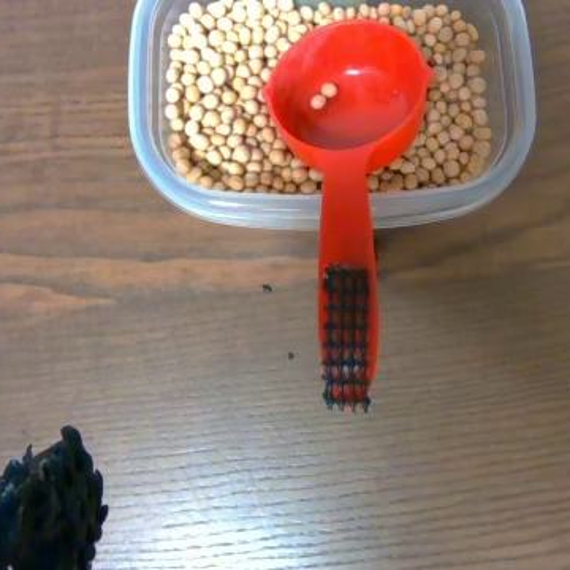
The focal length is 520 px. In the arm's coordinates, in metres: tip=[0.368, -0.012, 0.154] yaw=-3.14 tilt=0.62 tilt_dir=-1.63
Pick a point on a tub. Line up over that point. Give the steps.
Tub: pixel (515, 151)
Where the gripper would land: (320, 413)
Gap right in the image ≈ 0.074 m
Gap up in the image ≈ 0.105 m
Image right, in the arm's axes = (cos(yaw), sin(yaw)) = (cos(-3.14), sin(-3.14)) = (-1.000, -0.002)
Image up, in the arm's axes = (-sin(yaw), cos(yaw)) = (0.002, -1.000)
Move = gap right × image right + gap up × image up = 0.074 × (-1.000, -0.002) + 0.105 × (0.002, -1.000) = (-0.074, -0.105) m
New position = tip + move = (0.368, -0.012) + (-0.074, -0.105) = (0.294, -0.117) m
Length of the move = √((-0.074)² + (-0.105)²) = 0.128 m
Lined up before the move (within 0.02 m)? 0.128 ≥ 0.02, so no
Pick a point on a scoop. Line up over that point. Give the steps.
Scoop: pixel (347, 87)
Where the gripper would land: (320, 413)
Gap right in the image ≈ 0.010 m
Gap up in the image ≈ 0.146 m
Image right, in the arm's axes = (cos(yaw), sin(yaw)) = (cos(-3.14), sin(-3.14)) = (-1.000, -0.002)
Image up, in the arm's axes = (-sin(yaw), cos(yaw)) = (0.002, -1.000)
Move = gap right × image right + gap up × image up = 0.010 × (-1.000, -0.002) + 0.146 × (0.002, -1.000) = (-0.010, -0.146) m
New position = tip + move = (0.368, -0.012) + (-0.010, -0.146) = (0.358, -0.158) m
Length of the move = √((-0.010)² + (-0.146)²) = 0.146 m
Lined up before the move (within 0.02 m)? 0.146 ≥ 0.02, so no
